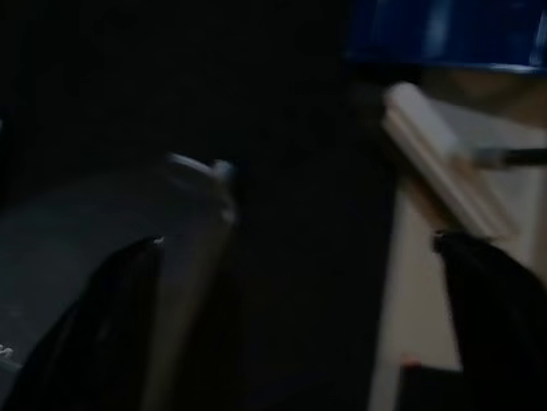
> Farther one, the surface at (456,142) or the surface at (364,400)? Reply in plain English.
The more distant is the surface at (364,400).
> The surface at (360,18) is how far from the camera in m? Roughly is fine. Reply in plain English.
Looks like 0.71m.
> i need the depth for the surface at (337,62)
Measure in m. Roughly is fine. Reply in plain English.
Close to 0.72m.
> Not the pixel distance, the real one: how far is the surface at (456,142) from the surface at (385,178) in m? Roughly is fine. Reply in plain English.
They're about 0.12m apart.
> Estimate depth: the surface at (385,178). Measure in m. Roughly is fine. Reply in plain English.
That's 0.74m.
